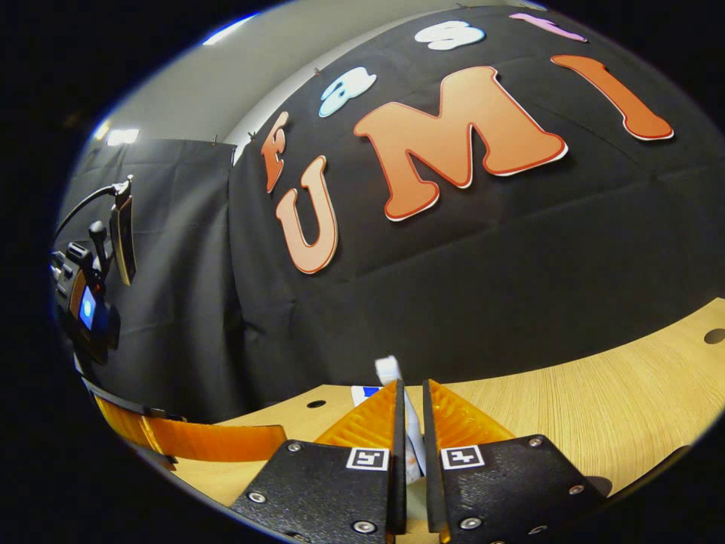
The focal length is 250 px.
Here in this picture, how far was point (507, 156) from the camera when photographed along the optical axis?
284 millimetres

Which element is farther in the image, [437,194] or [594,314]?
[437,194]

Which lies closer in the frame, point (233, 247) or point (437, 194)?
point (437, 194)

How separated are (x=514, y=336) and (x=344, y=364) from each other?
1.443 ft

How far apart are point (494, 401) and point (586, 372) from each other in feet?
0.52

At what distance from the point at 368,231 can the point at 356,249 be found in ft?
0.18

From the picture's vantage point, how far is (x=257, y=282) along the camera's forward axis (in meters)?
0.81

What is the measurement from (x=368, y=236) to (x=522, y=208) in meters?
0.31

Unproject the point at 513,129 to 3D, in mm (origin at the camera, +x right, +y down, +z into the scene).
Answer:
(224, -264, 263)

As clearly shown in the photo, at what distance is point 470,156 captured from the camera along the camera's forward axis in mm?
325

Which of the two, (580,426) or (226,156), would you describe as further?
(226,156)

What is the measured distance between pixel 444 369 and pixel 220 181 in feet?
4.05

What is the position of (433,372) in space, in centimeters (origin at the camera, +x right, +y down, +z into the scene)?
(13.5, 23.0, 43.4)

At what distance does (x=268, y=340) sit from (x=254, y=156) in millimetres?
899

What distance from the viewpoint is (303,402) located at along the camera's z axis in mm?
532

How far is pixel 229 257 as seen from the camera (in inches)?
34.47

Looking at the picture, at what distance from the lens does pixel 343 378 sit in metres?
0.61

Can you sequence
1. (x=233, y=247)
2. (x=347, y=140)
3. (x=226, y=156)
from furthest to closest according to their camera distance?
(x=226, y=156)
(x=233, y=247)
(x=347, y=140)

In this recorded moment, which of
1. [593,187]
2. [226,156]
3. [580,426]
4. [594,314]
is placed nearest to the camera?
[580,426]

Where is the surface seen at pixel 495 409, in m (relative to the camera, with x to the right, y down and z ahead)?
(0.177, 0.223, 0.250)

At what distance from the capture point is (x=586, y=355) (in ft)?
0.79

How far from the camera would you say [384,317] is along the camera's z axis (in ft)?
1.64

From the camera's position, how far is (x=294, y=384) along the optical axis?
73.0 centimetres
